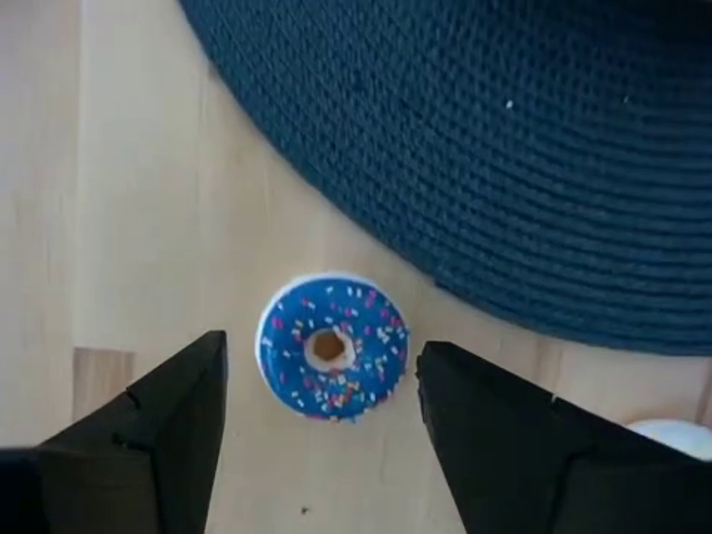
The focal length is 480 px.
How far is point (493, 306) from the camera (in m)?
0.157
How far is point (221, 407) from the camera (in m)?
0.097
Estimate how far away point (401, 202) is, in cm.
15.7
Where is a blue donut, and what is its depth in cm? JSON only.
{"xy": [328, 303], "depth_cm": 14.6}
